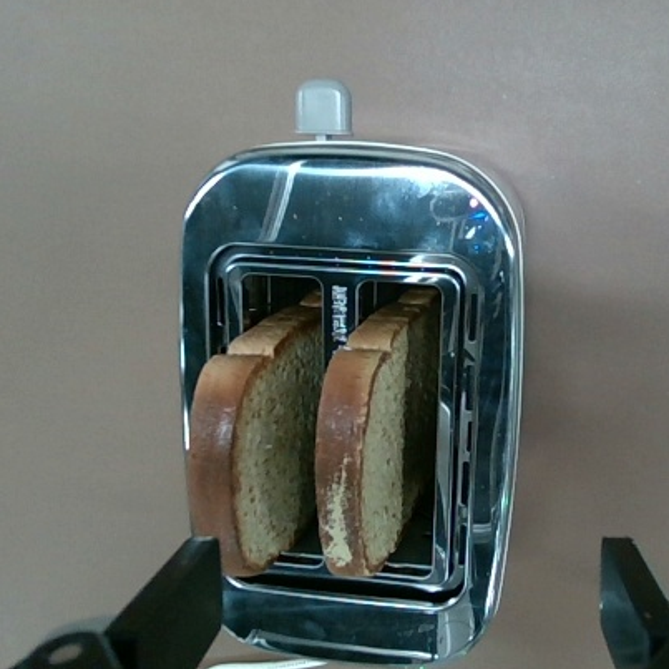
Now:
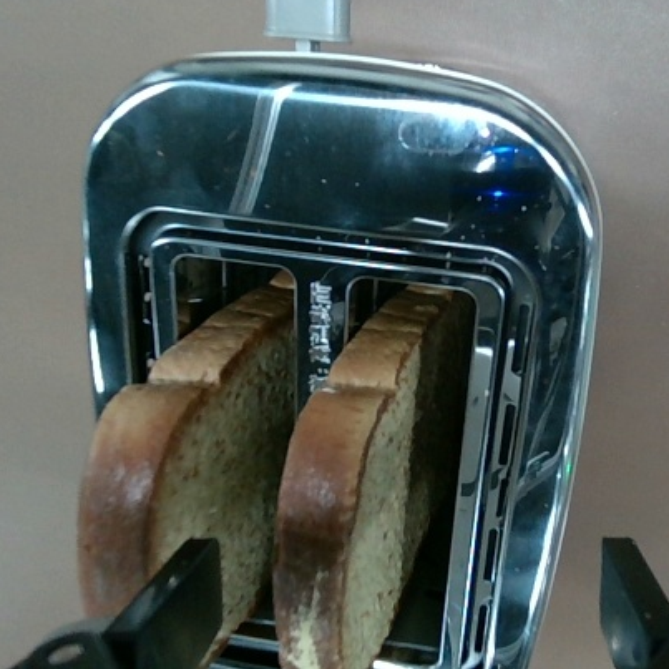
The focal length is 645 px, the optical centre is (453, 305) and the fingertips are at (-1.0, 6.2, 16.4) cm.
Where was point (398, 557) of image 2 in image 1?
[399, 491]
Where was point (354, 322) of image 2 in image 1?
[361, 316]
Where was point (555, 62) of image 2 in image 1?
[504, 142]
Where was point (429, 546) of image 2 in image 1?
[422, 507]
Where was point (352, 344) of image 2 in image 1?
[361, 326]
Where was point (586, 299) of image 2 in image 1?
[513, 286]
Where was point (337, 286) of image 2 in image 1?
[350, 287]
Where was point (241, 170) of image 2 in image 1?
[287, 214]
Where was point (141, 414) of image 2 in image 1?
[227, 369]
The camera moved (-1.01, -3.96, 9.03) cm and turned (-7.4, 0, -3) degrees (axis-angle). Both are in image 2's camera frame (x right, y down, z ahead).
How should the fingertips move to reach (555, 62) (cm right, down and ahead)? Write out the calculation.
Same point in image 1: (504, 142)
Lens distortion: small
Corrected for the turn = (504, 142) rotated by (7.4, 0, 3) degrees = (517, 53)
Disparity in x = 517 - 555 = -38 px
Pixels from centre = 517 - 453 = 64 px
Depth = (focal length × move right - pixels from centre × move ahead) / disparity = (645 × (-1.01) - 64 × 9.03) / (-38) = (-651.45 - 577.92) / (-38) = -1229.37 / (-38) = 32.4 cm
Right of the camera = (x - centre x) × depth / focal length = (555 - 453) × 32.4 / 645 = 5.1 cm
Down from the camera = (y - centre y) × depth / focal length = (62 - 305) × 32.4 / 645 = -12.2 cm
Offset = (right, down, depth) - fingertips = (5.1, -12.2, 32.4) - (-1.0, 6.2, 16.4) = (6.1, -18.4, 16.0) cm
If I closed now, would that point be between the fingertips? no
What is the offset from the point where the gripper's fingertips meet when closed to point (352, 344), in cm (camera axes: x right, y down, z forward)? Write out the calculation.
Same point in image 1: (361, 326)
Lens distortion: small
Corrected for the turn = (361, 326) rotated by (7.4, 0, 3) degrees = (362, 238)
Disparity in y = 238 - 344 = -106 px
Pixels from centre = 238 - 305 = -67 px
Depth = (focal length × move down - pixels from centre × move ahead) / disparity = (645 × (-3.96) - (-67) × 9.03) / (-106) = (-2554.2 - (-605.01)) / (-106) = -1949.19 / (-106) = 18.4 cm
Right of the camera = (x - centre x) × depth / focal length = (352 - 453) × 18.4 / 645 = -2.9 cm
Down from the camera = (y - centre y) × depth / focal length = (344 - 305) × 18.4 / 645 = 1.1 cm
Offset = (right, down, depth) - fingertips = (-2.9, 1.1, 18.4) - (-1.0, 6.2, 16.4) = (-1.9, -5.1, 2.0) cm
If I closed now, would that point be between the fingertips? no
